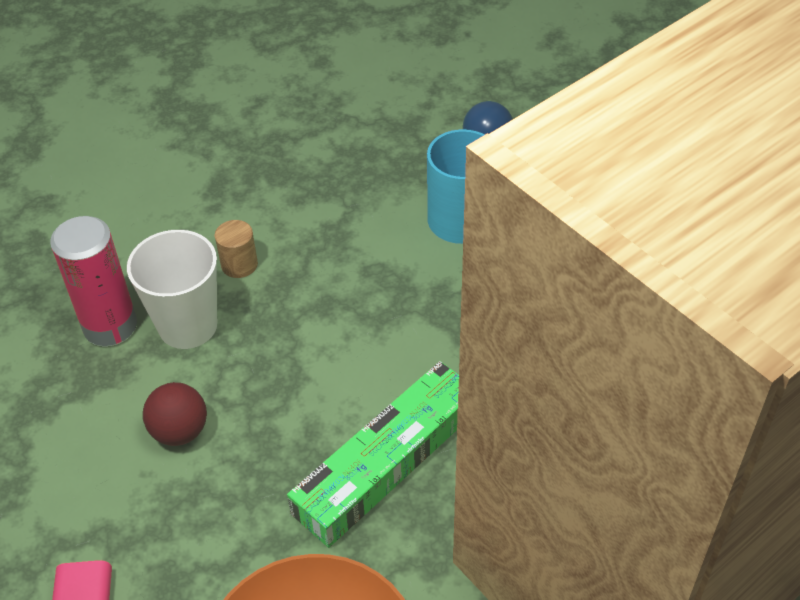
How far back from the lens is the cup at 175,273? About 112.9 cm.
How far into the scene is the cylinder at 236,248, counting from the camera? About 114.7 cm.
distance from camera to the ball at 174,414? About 101.4 cm.
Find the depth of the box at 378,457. About 100.0 cm.
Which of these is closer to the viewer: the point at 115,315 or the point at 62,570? The point at 62,570.
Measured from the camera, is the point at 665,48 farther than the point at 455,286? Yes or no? No.
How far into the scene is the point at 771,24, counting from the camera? About 67.6 cm.
